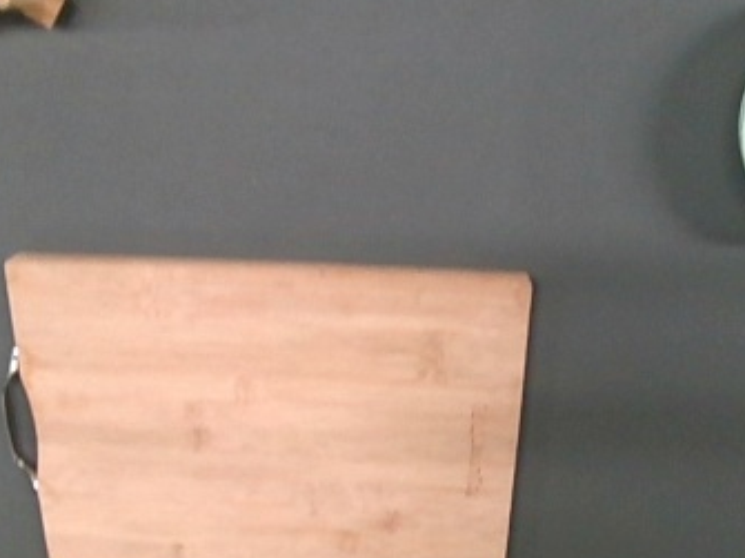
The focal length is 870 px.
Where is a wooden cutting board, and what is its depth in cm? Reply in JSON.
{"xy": [256, 425], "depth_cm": 57.4}
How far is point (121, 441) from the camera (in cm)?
58.6
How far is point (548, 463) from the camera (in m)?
0.58
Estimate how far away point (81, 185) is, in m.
0.53
